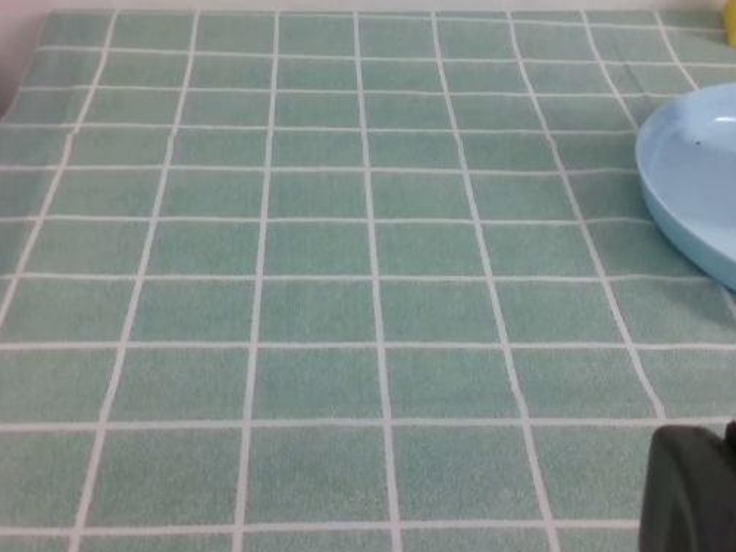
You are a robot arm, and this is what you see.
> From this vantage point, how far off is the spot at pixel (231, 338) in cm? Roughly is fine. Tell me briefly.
The spot at pixel (231, 338) has a depth from the camera of 32 cm.
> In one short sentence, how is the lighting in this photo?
The scene is lit brightly enough to see the surface clearly, with no harsh shadows across it.
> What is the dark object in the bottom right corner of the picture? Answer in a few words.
Part of the gripper
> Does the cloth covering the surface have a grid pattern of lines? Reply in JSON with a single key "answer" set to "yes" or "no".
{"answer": "yes"}
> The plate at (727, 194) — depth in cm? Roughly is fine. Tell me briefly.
The plate at (727, 194) sits 41 cm from the camera.
